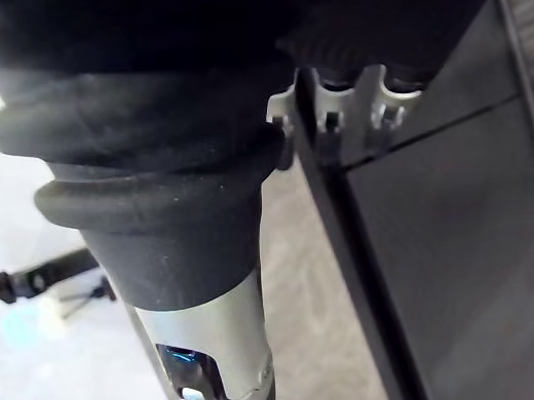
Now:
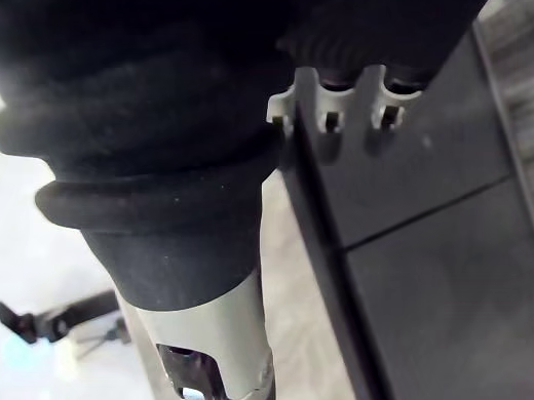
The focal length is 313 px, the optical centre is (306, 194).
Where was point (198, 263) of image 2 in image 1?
on the gripper
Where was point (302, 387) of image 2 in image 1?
[303, 314]
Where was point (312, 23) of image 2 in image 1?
on the gripper
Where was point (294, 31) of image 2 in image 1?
on the gripper
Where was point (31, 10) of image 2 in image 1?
on the gripper
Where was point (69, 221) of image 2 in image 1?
on the gripper
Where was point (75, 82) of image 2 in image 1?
on the gripper
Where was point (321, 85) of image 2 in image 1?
on the gripper
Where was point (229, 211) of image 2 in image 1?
on the gripper
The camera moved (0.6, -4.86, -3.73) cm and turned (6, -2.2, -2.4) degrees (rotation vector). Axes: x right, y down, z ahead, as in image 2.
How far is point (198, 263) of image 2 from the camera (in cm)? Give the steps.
Same point in image 1: it moves with the camera, so can't triangulate
Depth by eye: about 6.5 cm
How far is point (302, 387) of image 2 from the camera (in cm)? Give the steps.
Same point in image 1: (303, 314)
Lens distortion: small
With the camera's turn undone = (303, 314) rotated by (-6, 2.2, 2.4) degrees = (309, 353)
Parallax in y = 353 - 387 = -34 px
Pixels from centre = 353 - 194 = 159 px
Depth = (focal length * move down - pixels from centre * move ahead) / parallax = (313 * (-4.86) - 159 * (-3.73)) / (-34) = (-1521.18 - (-593.07)) / (-34) = -928.11 / (-34) = 27.3 cm
